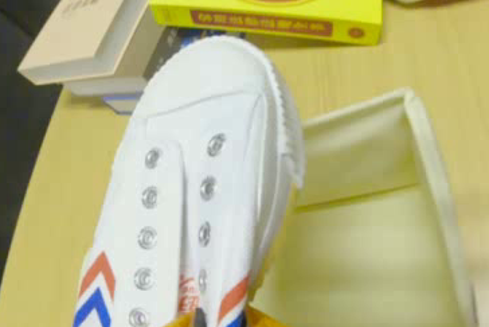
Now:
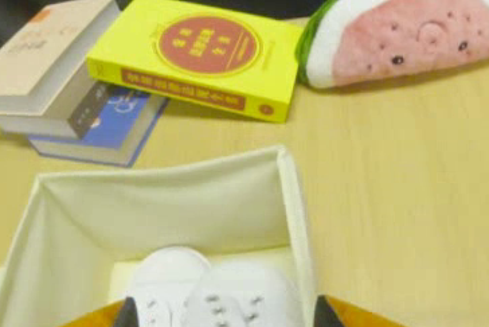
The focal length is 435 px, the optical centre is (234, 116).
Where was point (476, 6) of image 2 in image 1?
out of view
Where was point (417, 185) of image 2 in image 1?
out of view
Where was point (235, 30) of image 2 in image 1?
out of view
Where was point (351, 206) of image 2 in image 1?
[469, 134]
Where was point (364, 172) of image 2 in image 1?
[476, 95]
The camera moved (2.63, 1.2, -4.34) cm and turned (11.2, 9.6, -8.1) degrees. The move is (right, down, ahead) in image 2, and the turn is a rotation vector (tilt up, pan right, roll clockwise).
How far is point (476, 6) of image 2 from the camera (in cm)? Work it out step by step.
Match in image 1: out of view, so can't triangulate
Estimated depth ≈ 46.3 cm
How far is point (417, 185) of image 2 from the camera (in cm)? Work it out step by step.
Match in image 1: out of view, so can't triangulate
Estimated depth ≈ 41.2 cm
